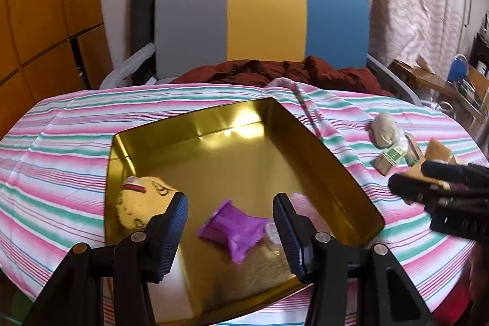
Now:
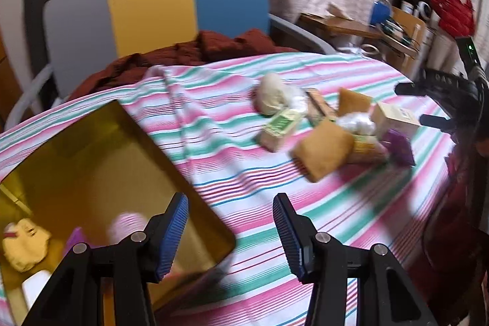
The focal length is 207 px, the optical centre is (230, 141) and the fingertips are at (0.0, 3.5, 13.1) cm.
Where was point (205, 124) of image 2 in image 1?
[340, 140]
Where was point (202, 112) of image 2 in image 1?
[336, 130]
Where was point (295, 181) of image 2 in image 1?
[397, 201]
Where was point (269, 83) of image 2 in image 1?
[386, 121]
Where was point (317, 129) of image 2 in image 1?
[412, 167]
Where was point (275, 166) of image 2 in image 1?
[386, 186]
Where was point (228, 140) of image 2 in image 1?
[357, 158]
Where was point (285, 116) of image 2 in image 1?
[395, 150]
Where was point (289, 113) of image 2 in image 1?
[398, 149]
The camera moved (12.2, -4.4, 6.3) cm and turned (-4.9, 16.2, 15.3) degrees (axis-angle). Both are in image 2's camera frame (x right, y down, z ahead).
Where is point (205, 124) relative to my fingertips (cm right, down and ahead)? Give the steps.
Match in image 1: (340, 140)
Lens distortion: too large to triangulate
Depth by eye ≈ 30.0 cm
Right of the camera = (x − centre x) × depth / focal length = (205 − 230) × 30.0 / 207 = -3.6 cm
Down from the camera = (y − centre y) × depth / focal length = (124 − 141) × 30.0 / 207 = -2.5 cm
From the fingertips = (right, down, depth) − fingertips = (-3.6, -2.5, 30.0) − (0.0, 3.5, 13.1) = (-3.6, -6.0, 16.9) cm
Is that point where the fingertips would close? no
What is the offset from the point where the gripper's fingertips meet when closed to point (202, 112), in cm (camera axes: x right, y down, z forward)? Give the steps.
Match in image 1: (336, 130)
Lens distortion: too large to triangulate
Depth by eye ≈ 32.2 cm
Right of the camera = (x − centre x) × depth / focal length = (202 − 230) × 32.2 / 207 = -4.4 cm
Down from the camera = (y − centre y) × depth / focal length = (112 − 141) × 32.2 / 207 = -4.5 cm
From the fingertips = (right, down, depth) − fingertips = (-4.4, -4.5, 32.2) − (0.0, 3.5, 13.1) = (-4.4, -8.0, 19.1) cm
Is that point where the fingertips would close? no
